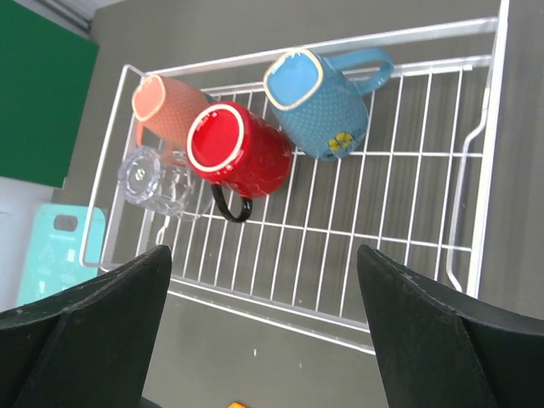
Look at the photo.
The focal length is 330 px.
1. Answer true or false: the red mug at 236,152 is to the left of the blue mug at 318,106.
true
2. If sunlight bounced off a mirror at the blue mug at 318,106 and landed on the pink mug at 167,105, which way in the frame would the reflected light travel, right or left?
left
